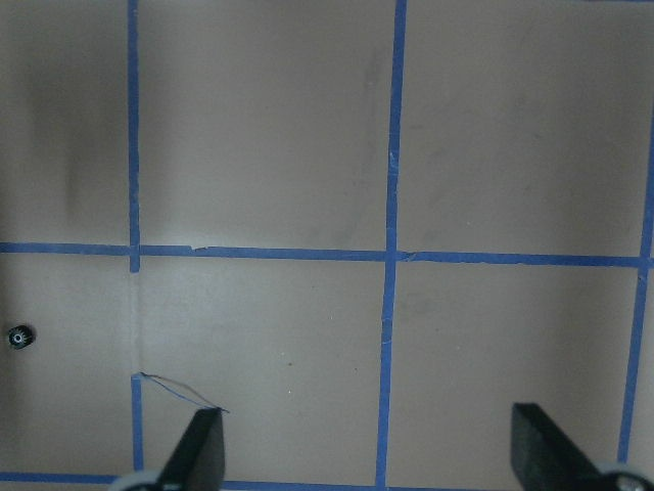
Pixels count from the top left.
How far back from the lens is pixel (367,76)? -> roughly 43.3 centimeters
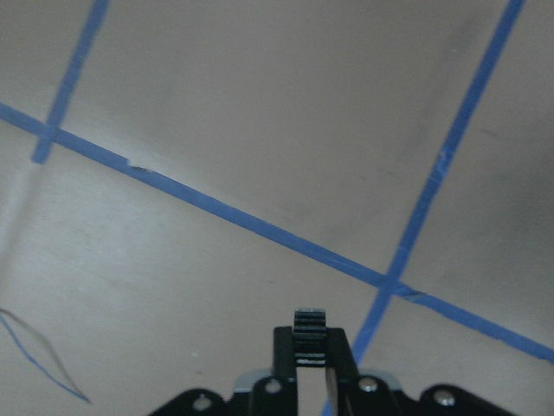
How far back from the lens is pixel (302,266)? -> roughly 27.3 centimeters
